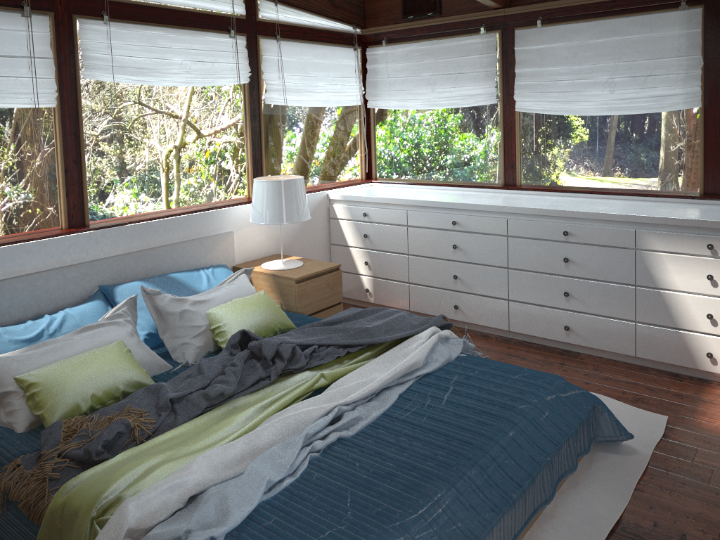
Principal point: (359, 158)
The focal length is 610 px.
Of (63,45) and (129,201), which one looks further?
(129,201)

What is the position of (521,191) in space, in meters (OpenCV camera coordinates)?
(1.19, 0.24, 4.51)

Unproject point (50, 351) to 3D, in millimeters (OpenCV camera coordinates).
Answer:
(-1350, 839, 2674)

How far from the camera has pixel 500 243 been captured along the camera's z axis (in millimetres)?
4001

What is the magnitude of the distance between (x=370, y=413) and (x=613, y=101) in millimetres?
2747

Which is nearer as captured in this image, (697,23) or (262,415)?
(262,415)

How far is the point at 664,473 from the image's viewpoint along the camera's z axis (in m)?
2.49

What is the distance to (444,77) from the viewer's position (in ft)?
16.0

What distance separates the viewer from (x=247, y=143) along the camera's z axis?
4.43 meters

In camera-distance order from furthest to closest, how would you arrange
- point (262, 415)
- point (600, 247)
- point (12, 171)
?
point (600, 247) > point (12, 171) > point (262, 415)

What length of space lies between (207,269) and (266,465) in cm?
193

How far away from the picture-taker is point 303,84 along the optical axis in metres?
4.83

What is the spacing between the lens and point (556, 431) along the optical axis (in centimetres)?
241

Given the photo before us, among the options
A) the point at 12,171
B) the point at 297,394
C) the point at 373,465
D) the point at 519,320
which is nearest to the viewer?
the point at 373,465

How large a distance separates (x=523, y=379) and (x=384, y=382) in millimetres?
646

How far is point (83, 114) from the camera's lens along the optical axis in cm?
348

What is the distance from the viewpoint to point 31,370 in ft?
8.42

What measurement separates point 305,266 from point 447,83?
1.87 meters

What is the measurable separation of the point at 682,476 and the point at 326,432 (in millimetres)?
1468

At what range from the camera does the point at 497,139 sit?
474 cm

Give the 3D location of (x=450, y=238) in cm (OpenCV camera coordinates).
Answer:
(62, 55, 423)

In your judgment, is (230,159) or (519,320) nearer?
(519,320)

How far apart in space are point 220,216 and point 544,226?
2089 mm
